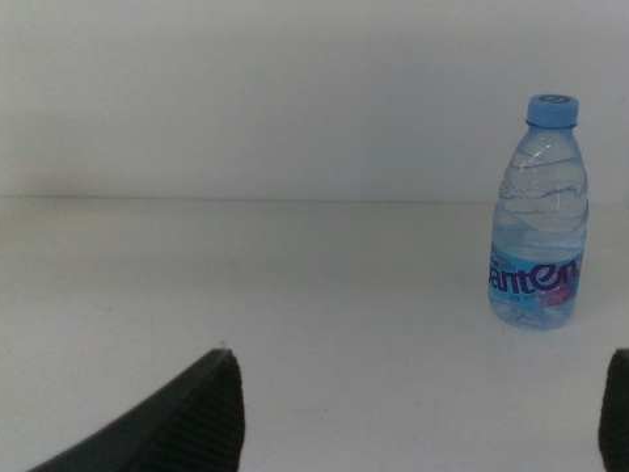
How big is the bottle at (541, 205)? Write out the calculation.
Physical span ≈ 16.8 cm
Edges: (528, 328), (554, 95)
Apparent span = sqrt((554 - 528)^2 + (328 - 95)^2) = 234 px
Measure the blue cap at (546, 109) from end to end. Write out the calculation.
Physical span ≈ 3.1 cm
Edges: (529, 108), (577, 113)
Apparent span = sqrt((577 - 529)^2 + (113 - 108)^2) = 48 px
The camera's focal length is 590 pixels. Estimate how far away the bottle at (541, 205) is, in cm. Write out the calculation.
Depth = focal length * physical span / apparent span = 590 * 16.8 / 234 = 42.4 cm
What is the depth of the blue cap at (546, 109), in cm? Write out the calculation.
Depth = focal length * physical span / apparent span = 590 * 3.1 / 48 = 38.1 cm
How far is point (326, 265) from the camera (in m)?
0.53
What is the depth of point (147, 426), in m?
0.09
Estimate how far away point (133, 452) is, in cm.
7.8
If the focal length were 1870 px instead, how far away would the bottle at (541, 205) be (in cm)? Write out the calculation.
Depth = focal length * physical span / apparent span = 1870 * 16.8 / 234 = 134.3 cm
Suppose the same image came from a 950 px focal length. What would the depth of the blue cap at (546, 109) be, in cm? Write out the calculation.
Depth = focal length * physical span / apparent span = 950 * 3.1 / 48 = 61.4 cm
